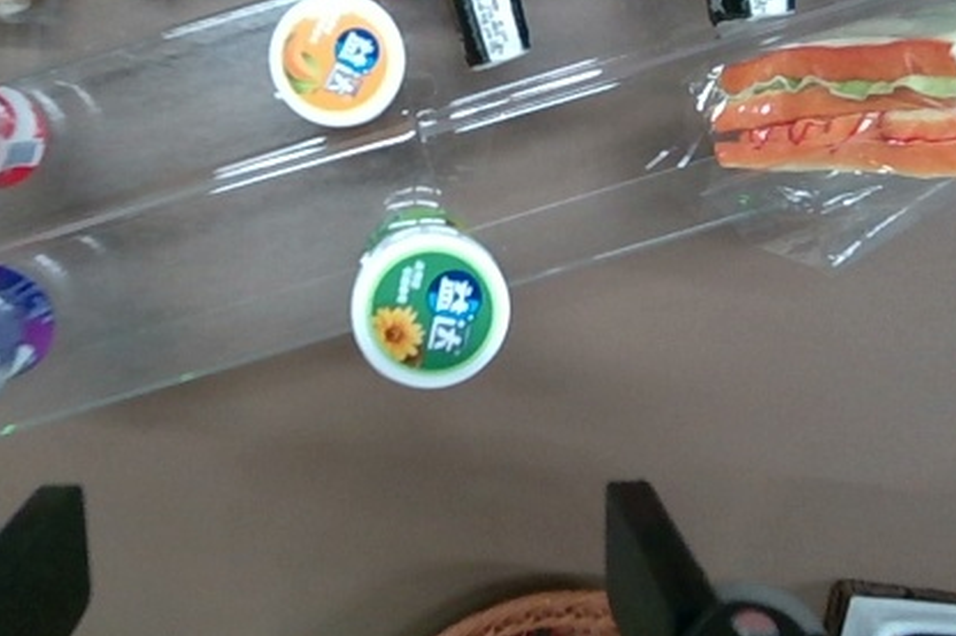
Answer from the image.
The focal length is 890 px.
Input: Approach-axis distance from fingertips to the gum near (433, 301), please.
Output: about 15.0 centimeters
Input: Lateral offset, tool tip to the gum near (433, 301)?
Output: right 1.7 centimeters
